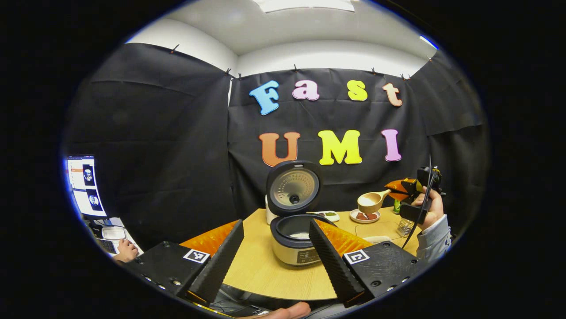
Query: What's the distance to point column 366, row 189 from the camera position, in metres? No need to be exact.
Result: 0.97 metres
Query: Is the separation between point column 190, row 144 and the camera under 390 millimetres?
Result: no
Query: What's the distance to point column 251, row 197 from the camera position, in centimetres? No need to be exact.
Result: 110 centimetres
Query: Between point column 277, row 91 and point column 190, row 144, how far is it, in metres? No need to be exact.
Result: 0.86 metres
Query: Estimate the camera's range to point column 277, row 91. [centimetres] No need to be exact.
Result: 109 centimetres
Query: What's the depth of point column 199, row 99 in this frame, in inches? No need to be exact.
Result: 32 inches
